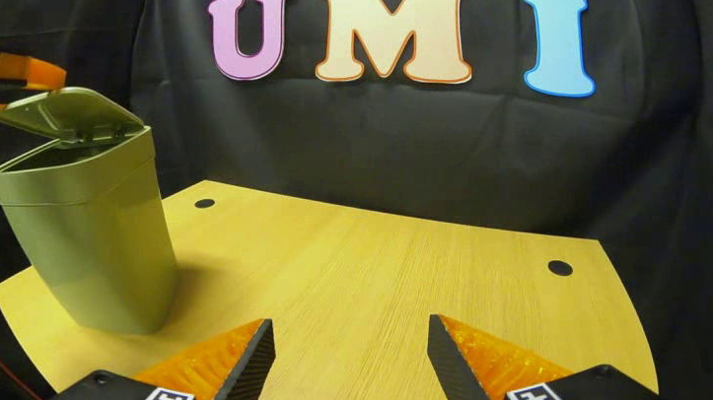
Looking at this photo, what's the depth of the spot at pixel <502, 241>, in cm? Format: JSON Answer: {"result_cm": 56.2}
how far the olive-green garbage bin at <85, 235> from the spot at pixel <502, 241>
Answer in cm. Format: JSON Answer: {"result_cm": 63.6}
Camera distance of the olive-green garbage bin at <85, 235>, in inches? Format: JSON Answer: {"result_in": 9.4}
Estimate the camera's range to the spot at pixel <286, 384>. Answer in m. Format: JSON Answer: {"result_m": 0.274}
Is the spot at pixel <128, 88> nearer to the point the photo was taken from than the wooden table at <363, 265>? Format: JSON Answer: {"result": false}
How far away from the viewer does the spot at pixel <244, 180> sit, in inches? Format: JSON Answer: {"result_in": 32.3}
